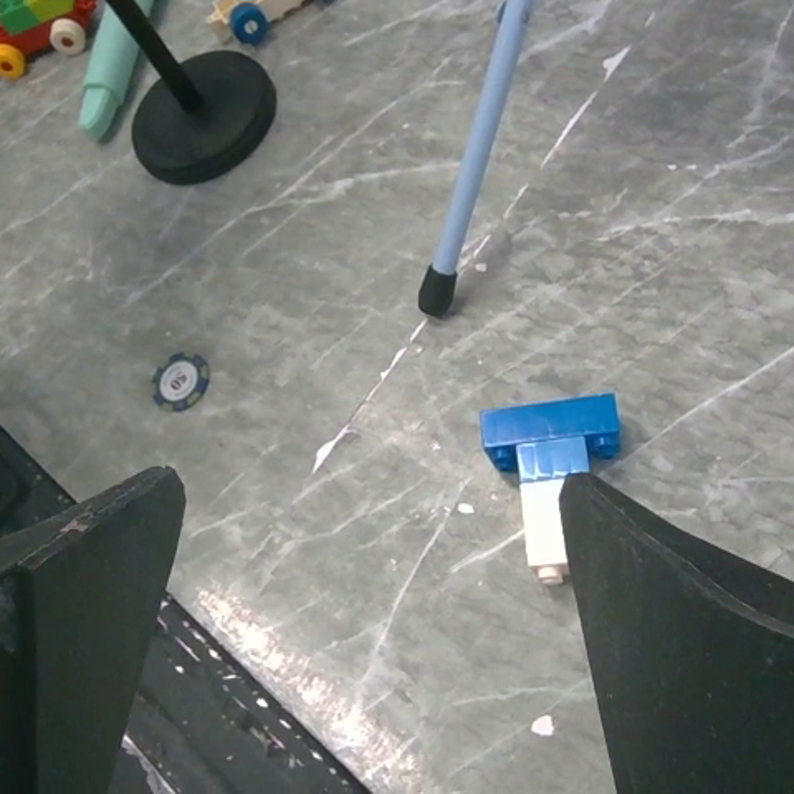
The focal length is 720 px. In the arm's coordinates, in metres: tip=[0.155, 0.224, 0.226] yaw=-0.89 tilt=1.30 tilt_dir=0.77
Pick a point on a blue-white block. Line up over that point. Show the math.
Blue-white block: pixel (548, 447)
Where the gripper would land: (531, 611)
Error right in the picture ≈ 0.018 m
Error up in the picture ≈ 0.069 m
Picture right, in the arm's axes = (cos(yaw), sin(yaw)) = (cos(-0.89), sin(-0.89)) = (0.629, -0.777)
Picture up, in the arm's axes = (-sin(yaw), cos(yaw)) = (0.777, 0.629)
Move = error right * picture right + error up * picture up = 0.018 * (0.629, -0.777) + 0.069 * (0.777, 0.629) = (0.065, 0.029) m
Target = tip + move = (0.155, 0.224) + (0.065, 0.029) = (0.220, 0.253) m
Distance to move = sqrt(0.065^2 + 0.029^2) = 0.071 m
Lined up before the move (within 0.02 m)? 0.071 >= 0.02, so no
